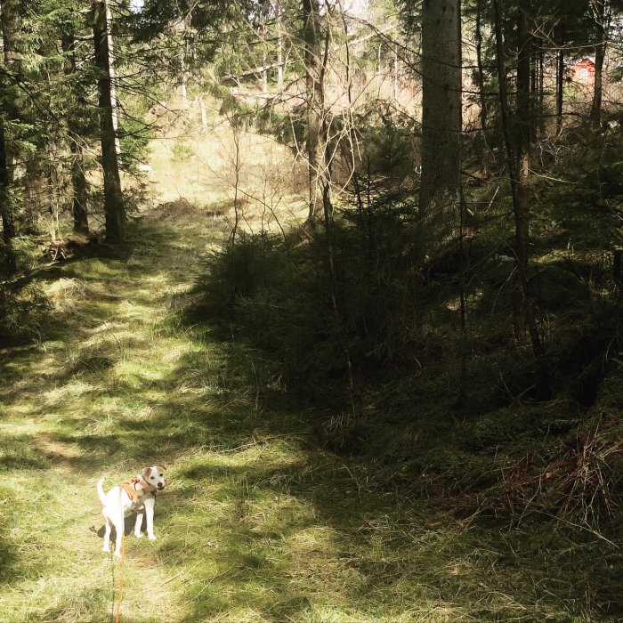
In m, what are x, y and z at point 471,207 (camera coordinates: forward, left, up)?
(8.02, -2.17, 1.41)

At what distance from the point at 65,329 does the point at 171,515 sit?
21.9 feet

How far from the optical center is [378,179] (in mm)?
6539

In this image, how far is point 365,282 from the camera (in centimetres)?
636

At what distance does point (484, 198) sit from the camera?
8.46 m

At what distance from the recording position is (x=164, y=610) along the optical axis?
10.5 ft

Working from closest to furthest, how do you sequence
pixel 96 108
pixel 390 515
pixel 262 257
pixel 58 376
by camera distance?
1. pixel 390 515
2. pixel 58 376
3. pixel 262 257
4. pixel 96 108

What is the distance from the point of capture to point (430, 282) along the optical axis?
247 inches

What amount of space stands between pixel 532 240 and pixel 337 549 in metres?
4.14

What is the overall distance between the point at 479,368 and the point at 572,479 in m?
2.06

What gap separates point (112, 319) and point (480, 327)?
21.7 ft

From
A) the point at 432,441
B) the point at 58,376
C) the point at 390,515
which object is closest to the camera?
the point at 390,515

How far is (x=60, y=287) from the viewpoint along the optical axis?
38.5 feet

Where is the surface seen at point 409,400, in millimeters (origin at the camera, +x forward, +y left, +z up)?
(5770, -963, -876)

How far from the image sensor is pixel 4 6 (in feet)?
35.3

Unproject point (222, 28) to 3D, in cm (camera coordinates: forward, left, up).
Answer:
(1459, 219, 702)

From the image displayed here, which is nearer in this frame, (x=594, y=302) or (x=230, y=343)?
(x=594, y=302)

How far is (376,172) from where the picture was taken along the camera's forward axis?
6645 mm

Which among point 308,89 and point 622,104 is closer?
point 622,104

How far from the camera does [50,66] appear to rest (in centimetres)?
1255

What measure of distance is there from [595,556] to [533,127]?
4.00 metres

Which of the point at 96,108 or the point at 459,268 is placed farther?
the point at 96,108

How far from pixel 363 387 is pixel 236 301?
3477mm
